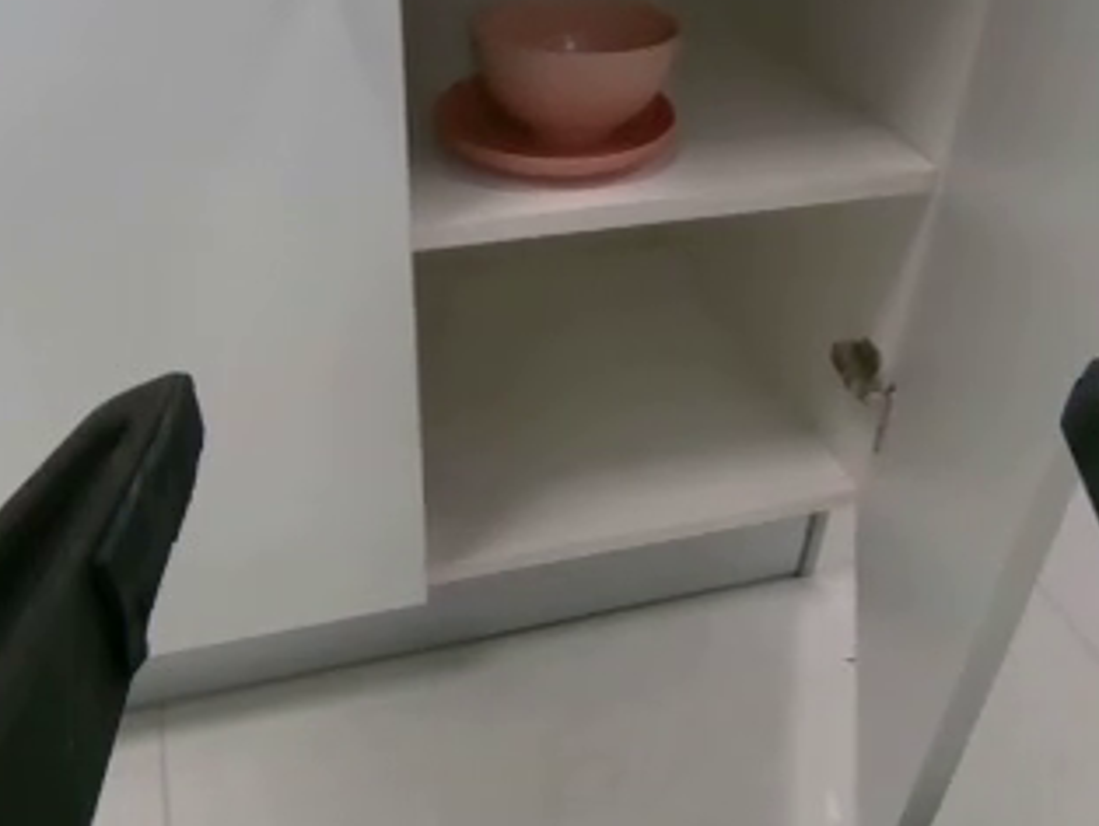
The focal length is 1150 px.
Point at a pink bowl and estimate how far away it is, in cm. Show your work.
Location: (589, 61)
Edges: (481, 70), (666, 70)
Apparent size = 666 - 481 = 185 px
Actual size ≈ 11.7 cm
Depth = focal length * actual size / apparent size = 1150 * 11.7 / 185 = 72.7 cm
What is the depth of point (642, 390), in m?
0.994
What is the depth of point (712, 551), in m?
0.961
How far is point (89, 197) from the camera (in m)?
0.581
